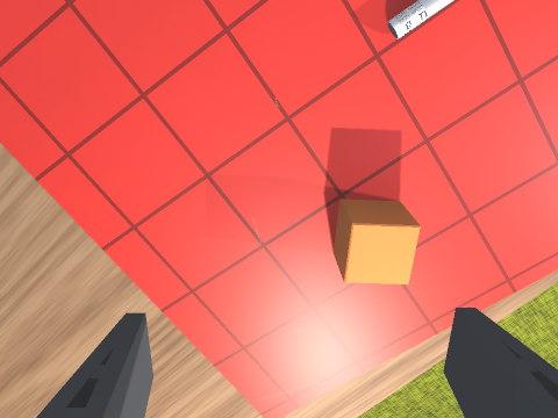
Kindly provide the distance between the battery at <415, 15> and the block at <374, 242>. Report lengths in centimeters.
I get 12.0 centimeters.
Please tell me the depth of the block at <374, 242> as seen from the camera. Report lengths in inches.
Around 10.2 inches.
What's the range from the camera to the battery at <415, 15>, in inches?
That's 9.4 inches.
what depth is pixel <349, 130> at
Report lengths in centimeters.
Around 27.1 centimeters.
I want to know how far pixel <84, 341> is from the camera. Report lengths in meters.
0.319 meters.
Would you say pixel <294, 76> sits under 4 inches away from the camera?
No.
